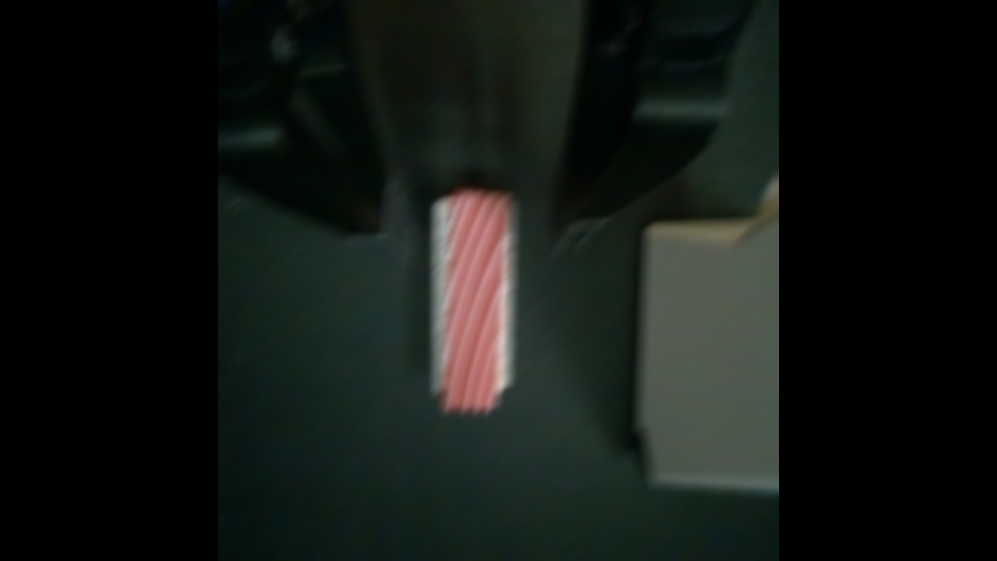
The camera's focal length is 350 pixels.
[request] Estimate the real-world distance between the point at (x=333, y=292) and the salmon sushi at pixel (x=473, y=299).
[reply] From the point at (x=333, y=292) to the salmon sushi at pixel (x=473, y=299) it is 2.8 inches.
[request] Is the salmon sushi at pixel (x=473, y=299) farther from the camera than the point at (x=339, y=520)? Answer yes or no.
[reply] no
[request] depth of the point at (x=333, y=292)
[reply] The distance between the lens and the point at (x=333, y=292) is 6.4 inches.
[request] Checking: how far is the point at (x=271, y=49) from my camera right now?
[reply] In camera coordinates, the point at (x=271, y=49) has a depth of 2.7 inches.
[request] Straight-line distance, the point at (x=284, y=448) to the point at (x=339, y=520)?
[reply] The distance from the point at (x=284, y=448) to the point at (x=339, y=520) is 1.6 inches.
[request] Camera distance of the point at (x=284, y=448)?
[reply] The distance between the camera and the point at (x=284, y=448) comes out to 6.6 inches.
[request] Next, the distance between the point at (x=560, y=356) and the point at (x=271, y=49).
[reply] The segment joining the point at (x=560, y=356) and the point at (x=271, y=49) has a length of 6.2 inches.
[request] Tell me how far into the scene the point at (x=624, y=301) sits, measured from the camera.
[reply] The estimated depth of the point at (x=624, y=301) from the camera is 7.5 inches.
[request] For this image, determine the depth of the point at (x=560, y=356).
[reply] The camera is separated from the point at (x=560, y=356) by 7.4 inches.
